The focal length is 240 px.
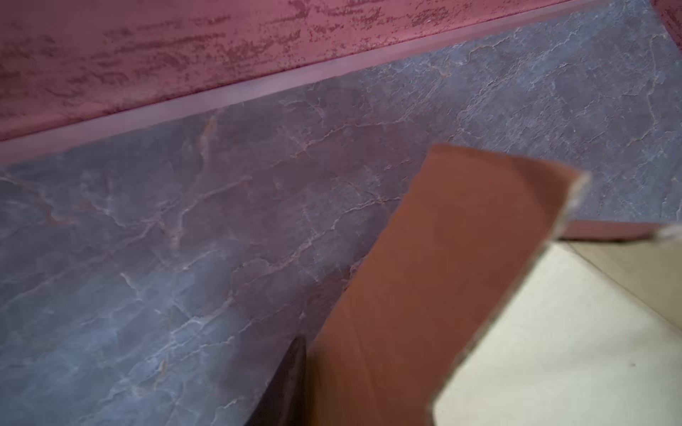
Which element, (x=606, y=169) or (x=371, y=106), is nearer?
(x=371, y=106)

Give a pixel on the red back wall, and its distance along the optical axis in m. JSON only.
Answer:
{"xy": [185, 55], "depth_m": 0.188}

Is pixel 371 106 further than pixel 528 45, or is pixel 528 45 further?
pixel 528 45

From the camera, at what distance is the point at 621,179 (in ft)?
0.949

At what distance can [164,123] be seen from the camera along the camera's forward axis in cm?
19.5

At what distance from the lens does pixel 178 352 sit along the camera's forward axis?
16.5 cm

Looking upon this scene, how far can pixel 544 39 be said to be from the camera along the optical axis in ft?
1.027

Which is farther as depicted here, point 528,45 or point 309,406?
point 528,45

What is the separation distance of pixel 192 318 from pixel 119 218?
8.6 centimetres

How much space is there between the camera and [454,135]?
0.252 m

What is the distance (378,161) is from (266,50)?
0.137 m

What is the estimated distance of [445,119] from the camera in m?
0.254

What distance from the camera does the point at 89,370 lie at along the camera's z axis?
15.4 cm

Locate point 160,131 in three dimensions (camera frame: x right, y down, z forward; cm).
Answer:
(-14.3, -6.0, 19.3)

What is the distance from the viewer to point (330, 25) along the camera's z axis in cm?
22.0

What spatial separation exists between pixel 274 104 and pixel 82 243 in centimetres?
17.2

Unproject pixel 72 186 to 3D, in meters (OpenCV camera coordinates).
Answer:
(-0.192, -0.017, 0.173)

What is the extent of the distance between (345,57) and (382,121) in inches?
2.94
